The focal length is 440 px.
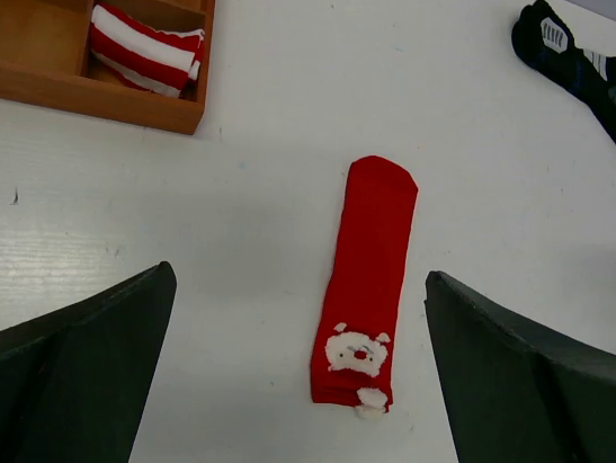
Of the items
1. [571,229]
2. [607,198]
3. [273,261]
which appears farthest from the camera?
[607,198]

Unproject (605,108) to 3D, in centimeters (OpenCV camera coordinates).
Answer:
(44.3, -18.3, 63.9)

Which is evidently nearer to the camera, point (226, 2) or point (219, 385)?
point (219, 385)

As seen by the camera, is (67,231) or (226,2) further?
(226,2)

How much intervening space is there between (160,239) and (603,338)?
0.55 m

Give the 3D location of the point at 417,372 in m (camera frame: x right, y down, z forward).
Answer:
(0.108, 0.139, 0.434)

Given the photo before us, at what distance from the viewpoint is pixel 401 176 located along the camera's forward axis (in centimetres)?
46.0

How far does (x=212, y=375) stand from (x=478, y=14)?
554 millimetres

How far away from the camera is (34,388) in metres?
0.08

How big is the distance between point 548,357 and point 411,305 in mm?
378

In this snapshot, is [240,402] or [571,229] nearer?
[240,402]

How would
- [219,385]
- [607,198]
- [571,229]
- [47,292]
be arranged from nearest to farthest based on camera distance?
[47,292]
[219,385]
[571,229]
[607,198]

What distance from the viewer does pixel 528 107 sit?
58.3 cm

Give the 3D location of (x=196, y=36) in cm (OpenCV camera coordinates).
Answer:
(-8.8, -15.5, 34.7)

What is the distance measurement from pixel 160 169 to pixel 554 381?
1.146ft

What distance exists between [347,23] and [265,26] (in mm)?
100

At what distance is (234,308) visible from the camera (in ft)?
1.22

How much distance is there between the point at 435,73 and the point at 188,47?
12.15 inches

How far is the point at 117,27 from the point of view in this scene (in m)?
0.33

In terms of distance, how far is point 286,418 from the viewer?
0.37 m

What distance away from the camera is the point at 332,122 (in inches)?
17.64

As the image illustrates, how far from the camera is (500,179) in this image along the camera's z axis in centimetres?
53.3

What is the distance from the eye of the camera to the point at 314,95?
446 millimetres
